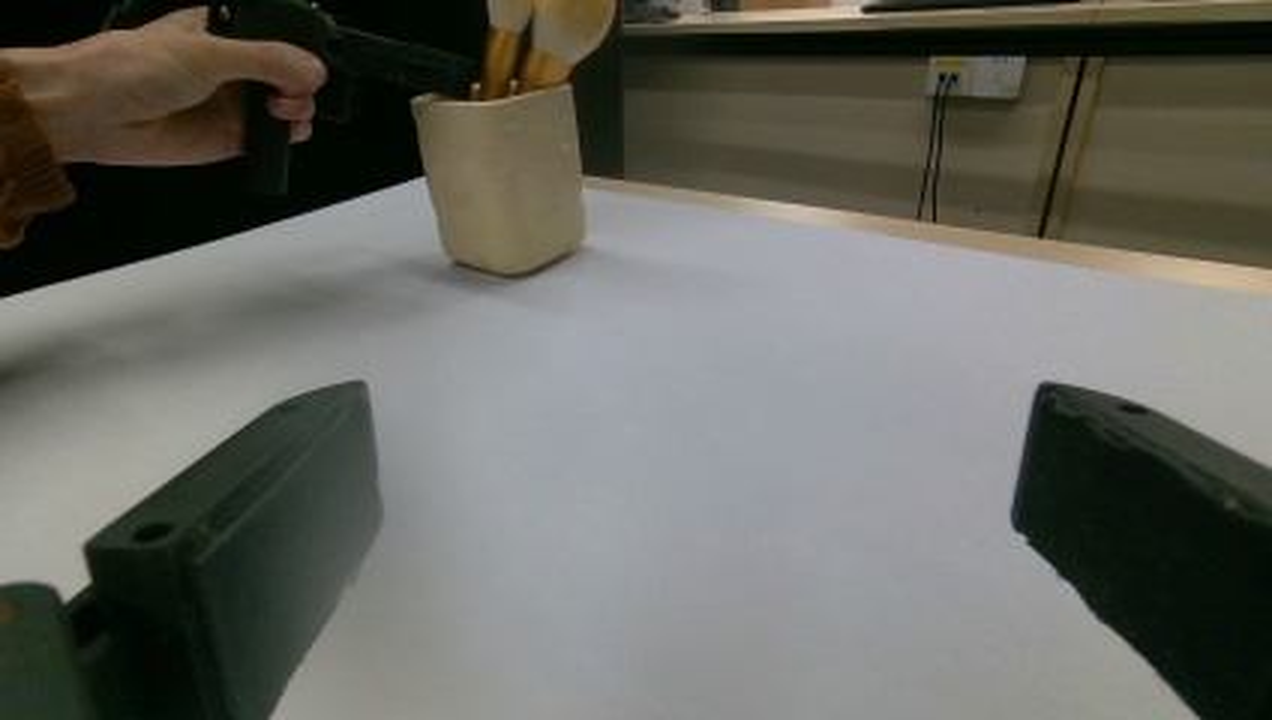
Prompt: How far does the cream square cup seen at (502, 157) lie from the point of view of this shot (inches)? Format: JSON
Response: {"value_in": 14.9}

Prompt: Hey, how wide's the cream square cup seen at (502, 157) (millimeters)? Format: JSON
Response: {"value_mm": 95}

